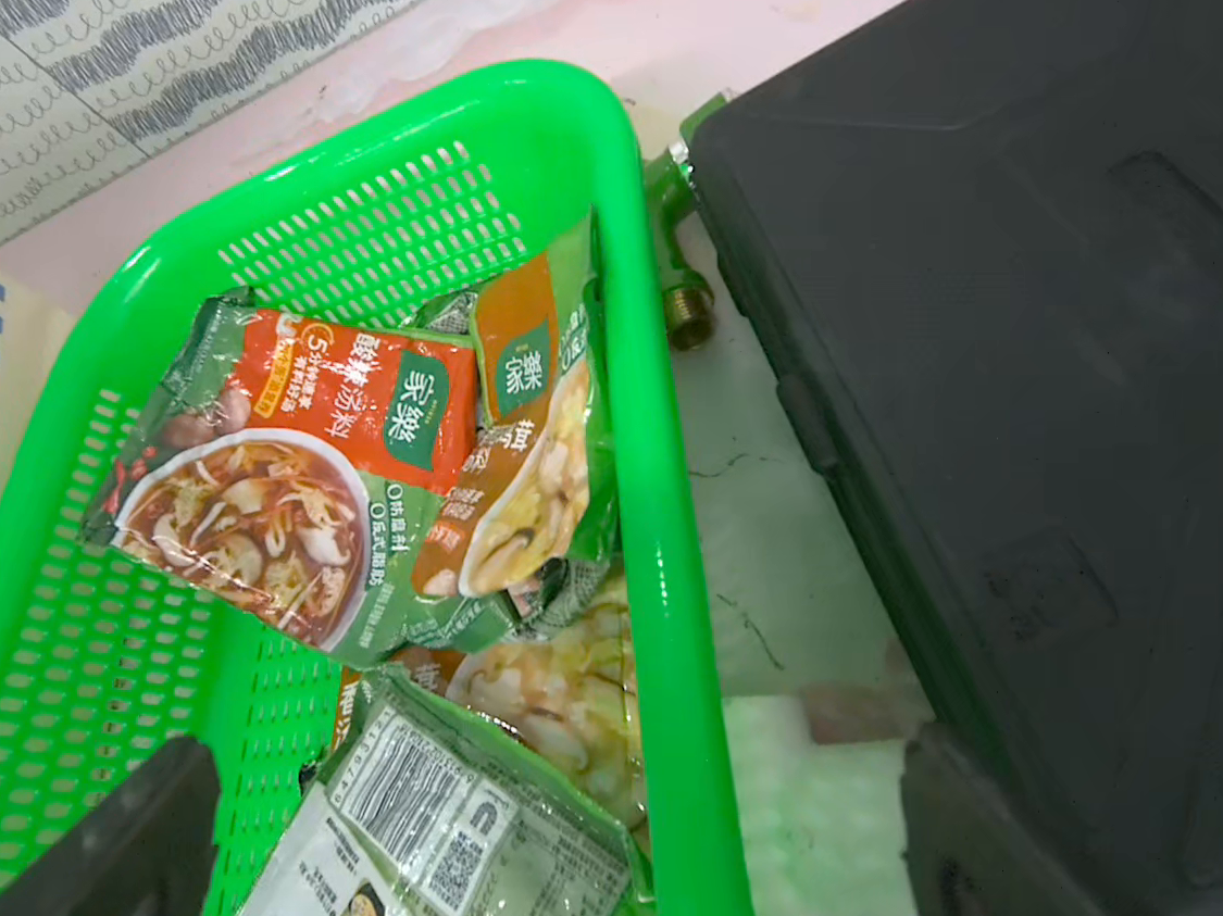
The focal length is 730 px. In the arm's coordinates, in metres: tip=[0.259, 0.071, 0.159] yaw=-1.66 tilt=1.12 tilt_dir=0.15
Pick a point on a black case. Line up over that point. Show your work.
Black case: at (1177, 323)
Going straight down, the gripper lands at: (675, 805)
Error right in the picture ≈ 0.115 m
Error up in the picture ≈ 0.087 m
Picture right, in the arm's axes = (cos(yaw), sin(yaw)) = (cos(-1.66), sin(-1.66)) = (-0.089, -0.996)
Picture up, in the arm's axes = (-sin(yaw), cos(yaw)) = (0.996, -0.089)
Move = error right · picture right + error up · picture up = 0.115 · (-0.089, -0.996) + 0.087 · (0.996, -0.089) = (0.076, -0.122) m
Goal = tip + move = (0.259, 0.071) + (0.076, -0.122) = (0.335, -0.051) m
Length of the move = √(0.076² + (-0.122)²) = 0.144 m
Lined up before moving (within 0.02 m)? 0.144 ≥ 0.02, so no
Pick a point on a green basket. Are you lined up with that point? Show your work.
Green basket: at (97, 657)
Going straight down, the gripper lands at: (675, 805)
Error right in the picture ≈ -0.238 m
Error up in the picture ≈ 0.055 m
Picture right, in the arm's axes = (cos(yaw), sin(yaw)) = (cos(-1.66), sin(-1.66)) = (-0.089, -0.996)
Picture up, in the arm's axes = (-sin(yaw), cos(yaw)) = (0.996, -0.089)
Move = error right · picture right + error up · picture up = -0.238 · (-0.089, -0.996) + 0.055 · (0.996, -0.089) = (0.076, 0.232) m
Goal = tip + move = (0.259, 0.071) + (0.076, 0.232) = (0.335, 0.303) m
Length of the move = √(0.076² + 0.232²) = 0.244 m
Lined up (within 0.02 m)? 0.244 ≥ 0.02, so no
